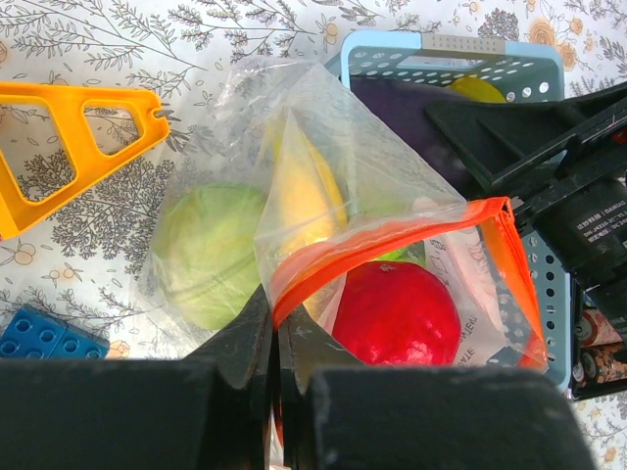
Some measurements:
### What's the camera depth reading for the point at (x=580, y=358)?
18.8 inches.

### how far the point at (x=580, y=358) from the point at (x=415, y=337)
15.0 inches.

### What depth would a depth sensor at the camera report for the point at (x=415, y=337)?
7.9 inches.

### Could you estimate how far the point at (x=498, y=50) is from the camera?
13.0 inches.

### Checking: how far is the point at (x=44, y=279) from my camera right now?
10.9 inches.

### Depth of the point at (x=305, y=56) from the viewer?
13.9 inches.

